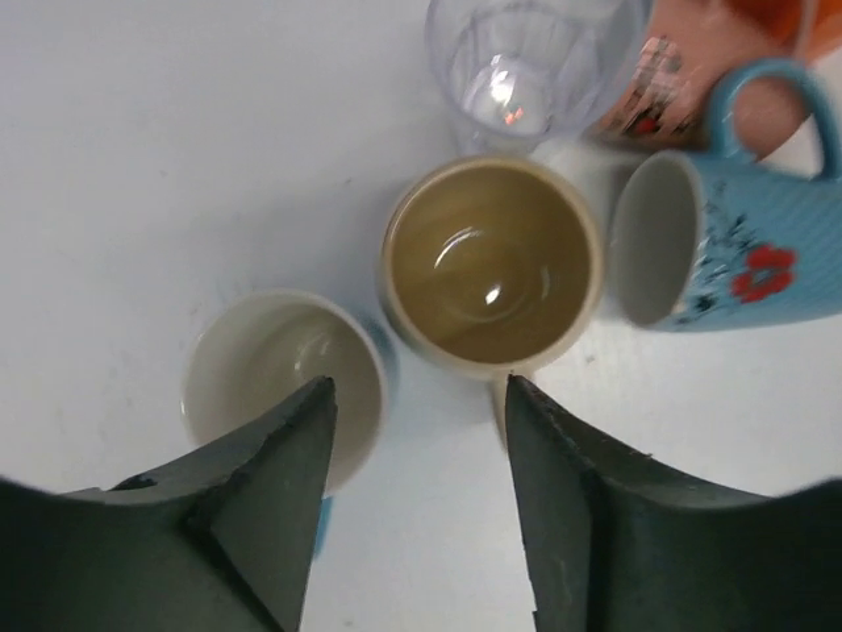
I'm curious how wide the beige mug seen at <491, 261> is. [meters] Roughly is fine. It's about 0.09 meters across.
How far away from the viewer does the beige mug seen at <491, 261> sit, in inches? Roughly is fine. Around 11 inches.
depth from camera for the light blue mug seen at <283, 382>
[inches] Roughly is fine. It's 11 inches away.
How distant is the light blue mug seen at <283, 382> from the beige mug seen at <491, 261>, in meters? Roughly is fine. Just about 0.13 meters.
